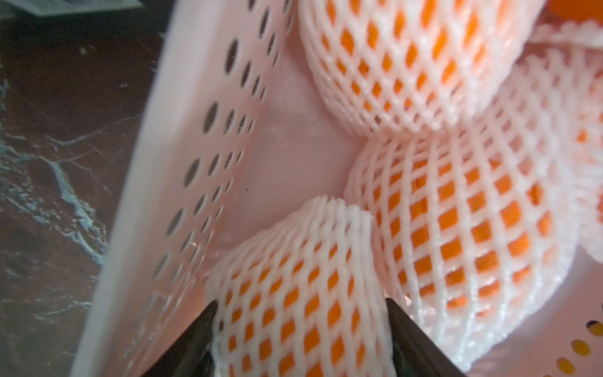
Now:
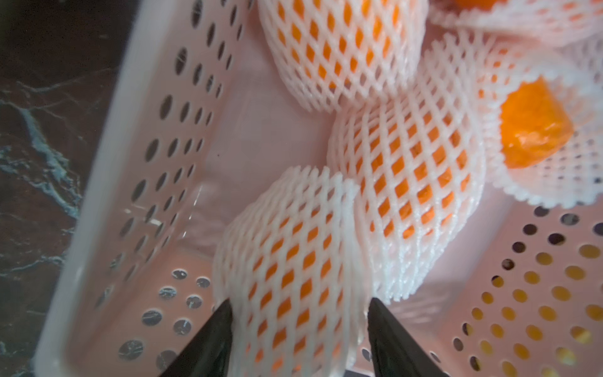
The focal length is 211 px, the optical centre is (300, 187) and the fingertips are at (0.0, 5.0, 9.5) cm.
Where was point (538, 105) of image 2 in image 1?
out of view
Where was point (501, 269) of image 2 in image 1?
[587, 333]
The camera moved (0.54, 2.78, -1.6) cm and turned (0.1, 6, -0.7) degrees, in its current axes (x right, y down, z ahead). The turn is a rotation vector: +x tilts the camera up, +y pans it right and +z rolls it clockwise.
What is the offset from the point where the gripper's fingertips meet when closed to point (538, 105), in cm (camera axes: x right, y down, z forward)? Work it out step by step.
Same point in image 1: out of view, so can't triangulate
Estimated depth ≈ 9.3 cm
Right of the camera ≈ 10.6 cm
Down from the camera ≈ -3.4 cm
Offset = (right, down, depth) − fingertips = (10.6, -3.4, 9.3) − (0.0, 5.0, 9.5) = (10.6, -8.4, -0.2) cm
Between the fingers? no
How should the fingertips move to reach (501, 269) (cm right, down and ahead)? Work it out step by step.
Same point in image 1: (587, 333)
Lens distortion: small
Without the rotation = (587, 333) rotated by (-0.1, -6, 0.7) degrees = (530, 319)
Disparity in y = 319 − 269 = 50 px
Pixels from centre = 319 − 187 = 132 px
Depth = (focal length × move down − pixels from centre × move ahead) ÷ disparity = (211 × 2.78 − 132 × (-1.6)) ÷ 50 = (586.58 − (-211.2)) ÷ 50 = 797.78 ÷ 50 = 16.0 cm
Right of the camera ≈ 15.3 cm
Down from the camera ≈ 5.8 cm
Offset = (right, down, depth) − fingertips = (15.3, 5.8, 16.0) − (0.0, 5.0, 9.5) = (15.3, 0.8, 6.5) cm
Between the fingers? no
